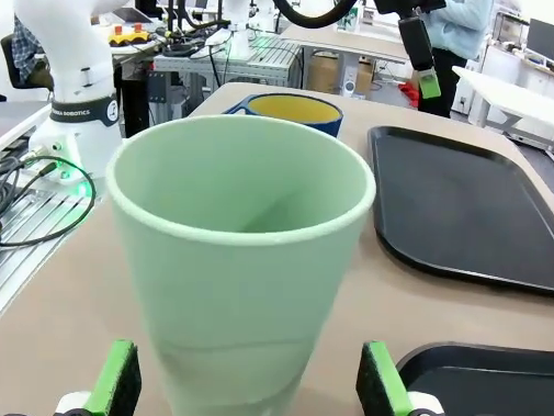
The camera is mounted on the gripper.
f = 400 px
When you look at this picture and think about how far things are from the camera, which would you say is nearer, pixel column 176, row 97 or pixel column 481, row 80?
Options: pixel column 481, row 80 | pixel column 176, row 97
pixel column 481, row 80
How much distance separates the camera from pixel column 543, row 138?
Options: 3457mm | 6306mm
3457mm
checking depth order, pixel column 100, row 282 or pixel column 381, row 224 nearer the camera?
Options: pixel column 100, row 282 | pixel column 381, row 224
pixel column 100, row 282
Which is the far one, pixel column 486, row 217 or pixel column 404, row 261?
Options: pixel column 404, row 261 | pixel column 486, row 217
pixel column 486, row 217
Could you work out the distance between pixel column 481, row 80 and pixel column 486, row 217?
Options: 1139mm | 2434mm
1139mm
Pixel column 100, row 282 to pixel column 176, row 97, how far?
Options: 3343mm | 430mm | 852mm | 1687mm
1687mm
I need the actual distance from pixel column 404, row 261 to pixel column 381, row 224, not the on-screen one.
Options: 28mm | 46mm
46mm
